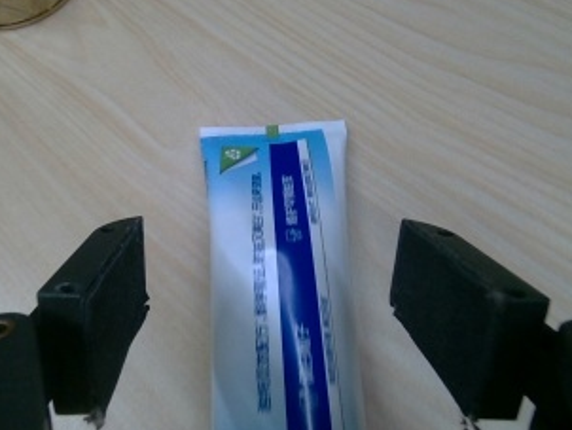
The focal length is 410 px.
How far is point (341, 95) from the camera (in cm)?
18.1
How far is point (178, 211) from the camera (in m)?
0.162
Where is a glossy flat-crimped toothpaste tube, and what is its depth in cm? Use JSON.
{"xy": [292, 160], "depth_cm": 15.2}
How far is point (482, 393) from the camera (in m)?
0.070
